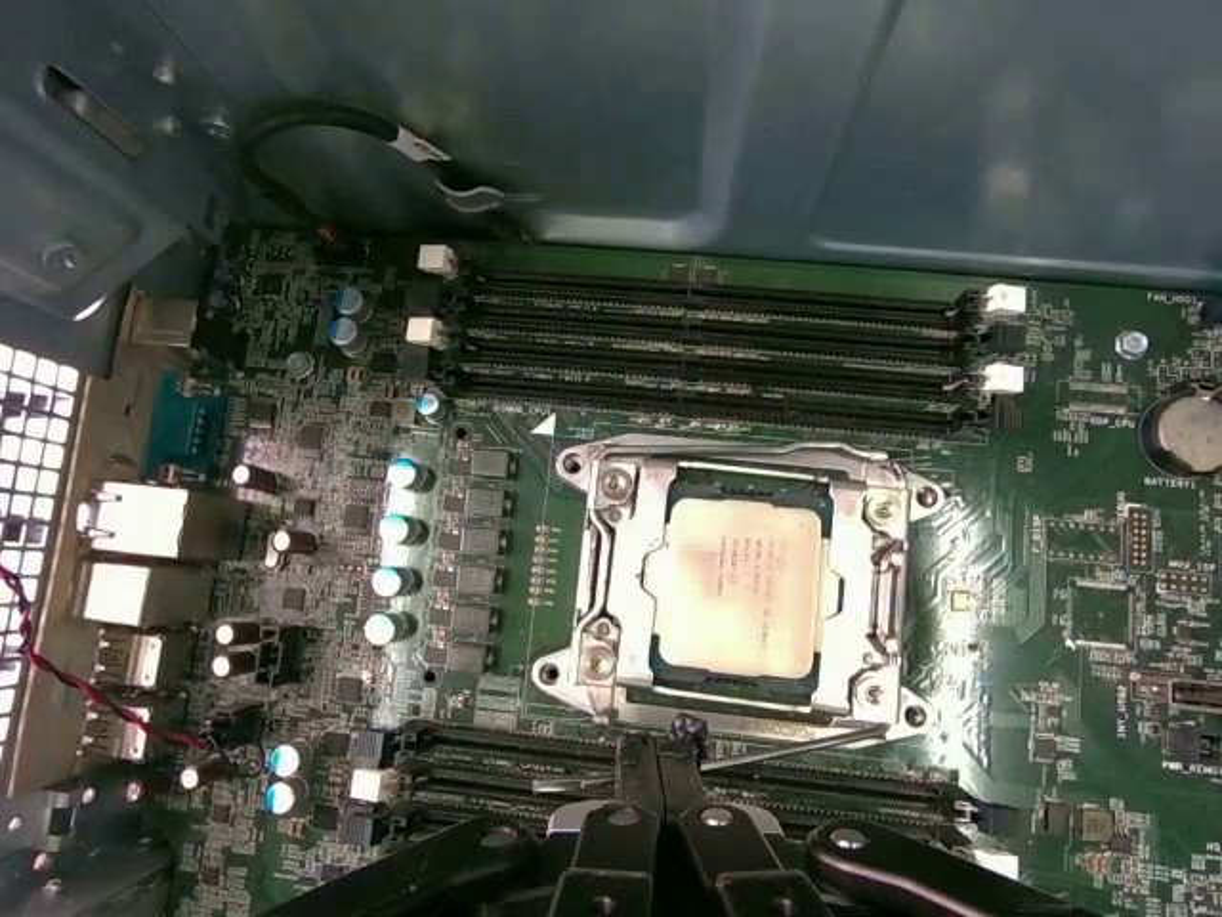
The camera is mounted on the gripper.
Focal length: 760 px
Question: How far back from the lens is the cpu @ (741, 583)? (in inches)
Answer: Roughly 7.7 in

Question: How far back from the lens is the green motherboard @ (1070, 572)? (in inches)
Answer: Roughly 7.8 in

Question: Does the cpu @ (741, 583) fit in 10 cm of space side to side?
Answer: Yes

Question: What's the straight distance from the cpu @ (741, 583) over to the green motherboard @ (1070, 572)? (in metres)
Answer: Roughly 0.087 m

